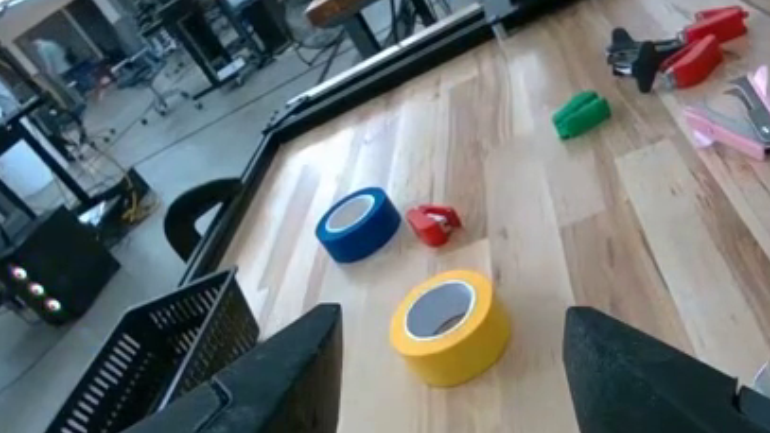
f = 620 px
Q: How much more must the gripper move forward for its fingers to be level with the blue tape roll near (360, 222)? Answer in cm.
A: The blue tape roll near (360, 222): 32.8cm.
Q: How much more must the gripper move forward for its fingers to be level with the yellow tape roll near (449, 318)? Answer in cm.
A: The yellow tape roll near (449, 318): 19.1cm.
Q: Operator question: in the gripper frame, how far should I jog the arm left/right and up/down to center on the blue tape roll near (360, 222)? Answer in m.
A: Move 0.047m to the left and 0.086m down.
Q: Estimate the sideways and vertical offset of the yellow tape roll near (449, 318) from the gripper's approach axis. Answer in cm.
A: Go 1.0cm to the right and 9.3cm down.
